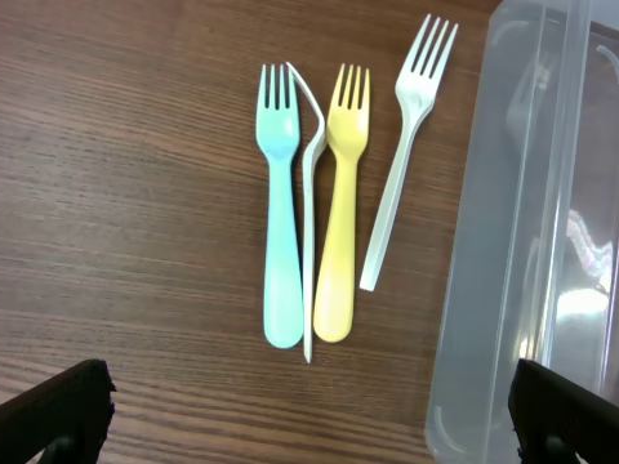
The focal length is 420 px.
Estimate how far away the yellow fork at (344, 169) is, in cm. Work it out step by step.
Physical size: about 16.7 cm
Opposite edges: (333, 342), (352, 64)
Apparent size = sqrt((352 - 333)^2 + (342 - 64)^2) = 279 px
Distance from the camera = focal length * physical size / apparent size = 420 * 16.7 / 279 = 25.1 cm
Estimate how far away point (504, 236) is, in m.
0.261
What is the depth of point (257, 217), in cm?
23.9
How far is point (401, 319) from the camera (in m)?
0.245
